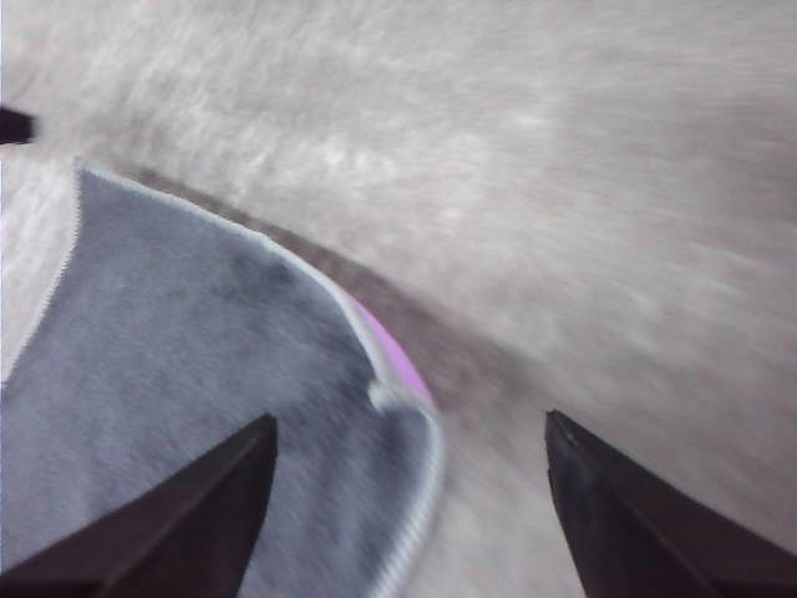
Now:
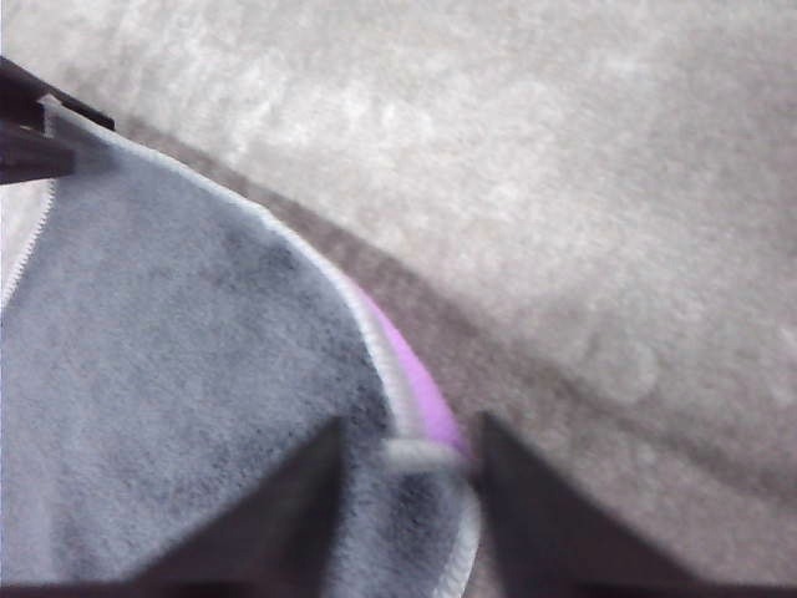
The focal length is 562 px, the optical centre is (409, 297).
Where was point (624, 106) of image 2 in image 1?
[529, 150]
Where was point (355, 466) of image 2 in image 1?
[345, 427]
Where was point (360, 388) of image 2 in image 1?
[347, 368]
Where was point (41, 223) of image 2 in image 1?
[66, 260]
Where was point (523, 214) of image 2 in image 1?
[463, 230]
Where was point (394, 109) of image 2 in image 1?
[364, 156]
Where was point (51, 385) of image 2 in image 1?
[81, 395]
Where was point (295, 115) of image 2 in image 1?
[286, 164]
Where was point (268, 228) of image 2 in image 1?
[268, 251]
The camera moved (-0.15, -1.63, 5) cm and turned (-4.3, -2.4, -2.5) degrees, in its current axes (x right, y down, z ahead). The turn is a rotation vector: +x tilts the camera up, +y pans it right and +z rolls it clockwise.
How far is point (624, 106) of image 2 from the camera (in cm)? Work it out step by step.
Match in image 1: (529, 150)
Lens distortion: small
Without the rotation = (529, 150) rotated by (4.3, 2.4, 2.5) degrees = (564, 108)
Disparity in x = 564 - 624 = -60 px
Pixels from centre = 564 - 409 = 155 px
Depth = (focal length * move right - pixels from centre * move ahead) / disparity = (562 * (-0.15) - 155 * 5) / (-60) = (-84.3 - 775) / (-60) = -859.3 / (-60) = 14.3 cm
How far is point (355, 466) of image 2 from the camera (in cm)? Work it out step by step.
Match in image 1: (345, 427)
Lens distortion: small
Without the rotation = (345, 427) rotated by (4.3, 2.4, 2.5) degrees = (365, 380)
Disparity in y = 380 - 466 = -86 px
Pixels from centre = 380 - 297 = 83 px
Depth = (focal length * move down - pixels from centre * move ahead) / disparity = (562 * (-1.63) - 83 * 5) / (-86) = (-916.06 - 415) / (-86) = -1331.06 / (-86) = 15.5 cm
